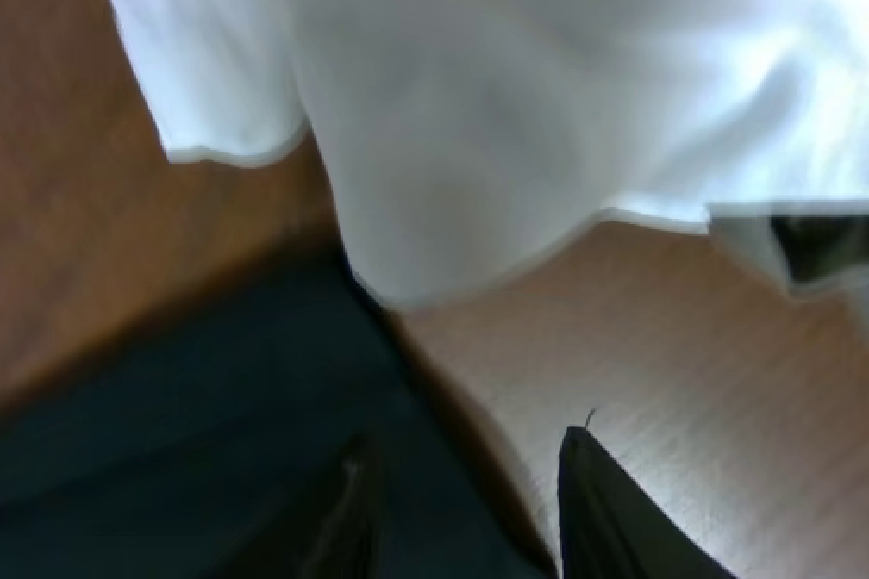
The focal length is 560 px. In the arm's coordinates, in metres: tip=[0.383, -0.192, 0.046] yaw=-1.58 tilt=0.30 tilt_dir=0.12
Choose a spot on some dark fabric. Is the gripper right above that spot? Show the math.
Dark fabric: pixel (143, 474)
Where the gripper would land: (480, 369)
Offset right in the image ≈ -0.098 m
Offset up in the image ≈ -0.035 m
Image right, in the arm's axes = (cos(yaw), sin(yaw)) = (cos(-1.58), sin(-1.58)) = (-0.009, -1.000)
Image up, in the arm's axes = (-sin(yaw), cos(yaw)) = (1.000, -0.009)
Move = offset right · image right + offset up · image up = -0.098 · (-0.009, -1.000) + (-0.035) · (1.000, -0.009) = (-0.034, 0.098) m
Goal = tip + move = (0.383, -0.192) + (-0.034, 0.098) = (0.349, -0.094) m
Length of the move = √((-0.034)² + 0.098²) = 0.104 m
Lined up (within 0.02 m)? 0.104 ≥ 0.02, so no
